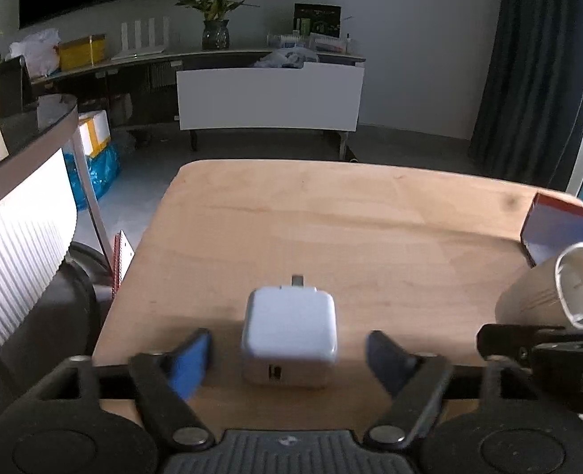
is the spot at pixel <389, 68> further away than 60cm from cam Yes.
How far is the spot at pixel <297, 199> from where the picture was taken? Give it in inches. 11.5in.
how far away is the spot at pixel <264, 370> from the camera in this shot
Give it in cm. 13.9cm.
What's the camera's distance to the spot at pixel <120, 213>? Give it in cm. 95.6cm.
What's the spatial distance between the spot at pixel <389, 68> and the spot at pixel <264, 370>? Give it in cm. 155.1cm.
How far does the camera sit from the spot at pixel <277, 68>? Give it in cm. 95.9cm.
